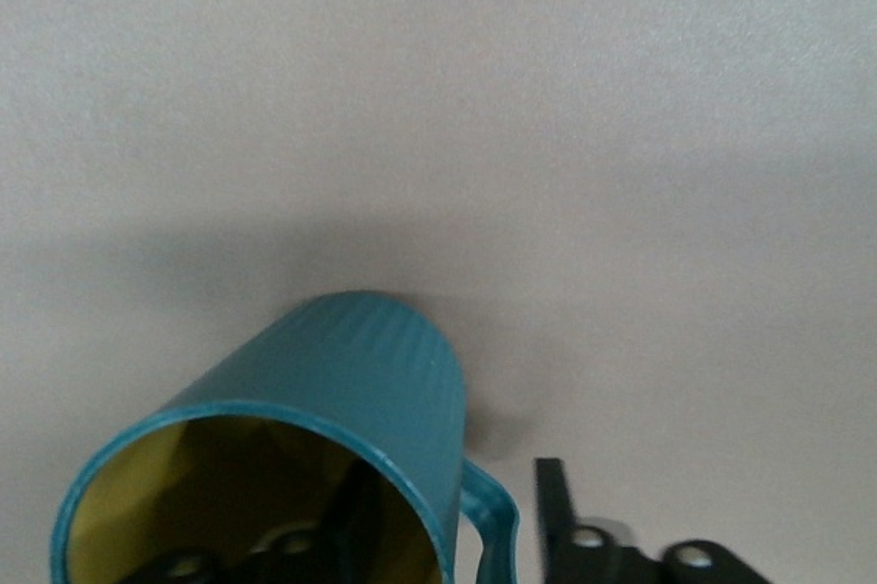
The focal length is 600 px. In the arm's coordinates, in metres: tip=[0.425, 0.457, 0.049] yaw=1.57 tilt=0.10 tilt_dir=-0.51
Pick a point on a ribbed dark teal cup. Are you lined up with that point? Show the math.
Ribbed dark teal cup: pixel (329, 433)
Spot straight below the gripper: (456, 489)
Offset right in the image ≈ -0.019 m
Offset up in the image ≈ 0.038 m
Image right, in the arm's axes = (cos(yaw), sin(yaw)) = (cos(1.57), sin(1.57)) = (0.001, 1.000)
Image up, in the arm's axes = (-sin(yaw), cos(yaw)) = (-1.000, 0.001)
Move = offset right × image right + offset up × image up = -0.019 × (0.001, 1.000) + 0.038 × (-1.000, 0.001) = (-0.038, -0.019) m
Target = tip + move = (0.425, 0.457) + (-0.038, -0.019) = (0.387, 0.438) m
Distance to move = √((-0.038)² + (-0.019)²) = 0.042 m
Lined up (within 0.02 m)? 0.042 ≥ 0.02, so no
